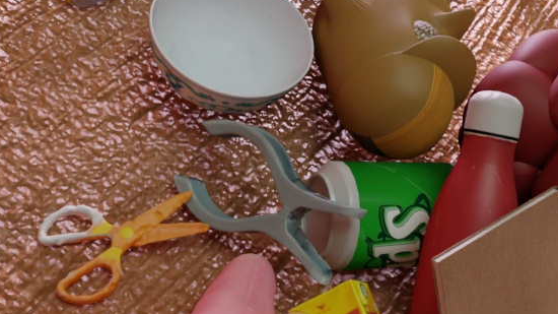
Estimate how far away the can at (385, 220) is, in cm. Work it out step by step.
Edges: (303, 229), (451, 166)
Physical size ≈ 13.5 cm
Apparent size = √((451 - 303)² + (229 - 166)²) = 161 px
Focal length ≈ 930 px
Distance = focal length · physical size / apparent size = 930 · 13.5 / 161 = 78.0 cm
